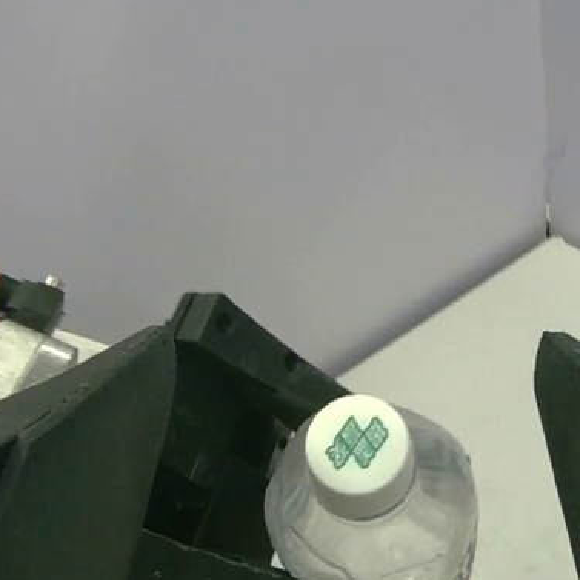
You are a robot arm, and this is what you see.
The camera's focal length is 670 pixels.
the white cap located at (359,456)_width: 28 mm
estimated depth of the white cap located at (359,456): 182 mm
